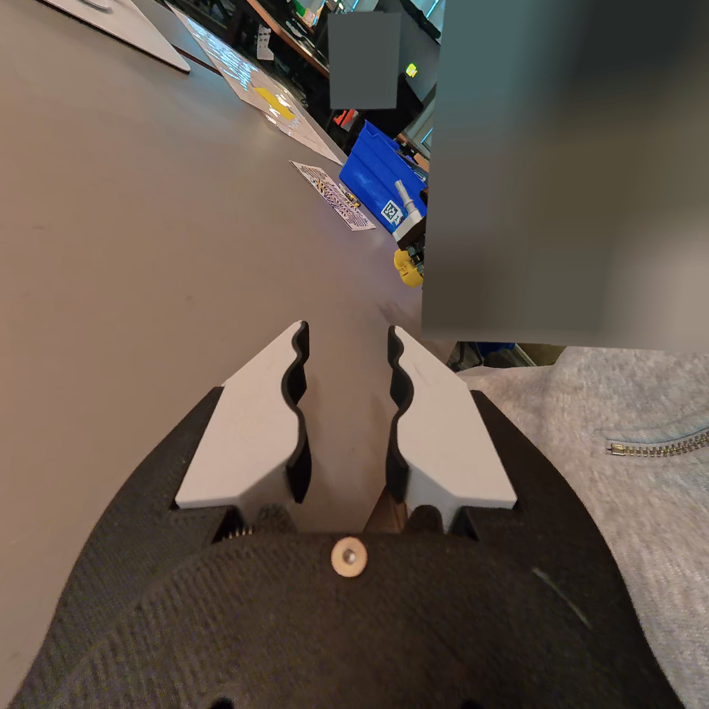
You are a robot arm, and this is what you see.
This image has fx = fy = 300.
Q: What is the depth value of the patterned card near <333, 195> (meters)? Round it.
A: about 0.50 m
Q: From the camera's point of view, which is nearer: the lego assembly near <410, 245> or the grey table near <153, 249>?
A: the grey table
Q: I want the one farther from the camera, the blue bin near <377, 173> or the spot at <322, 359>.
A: the blue bin near <377, 173>
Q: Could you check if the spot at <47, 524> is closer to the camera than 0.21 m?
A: yes
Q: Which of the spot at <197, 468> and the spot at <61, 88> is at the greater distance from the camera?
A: the spot at <61, 88>
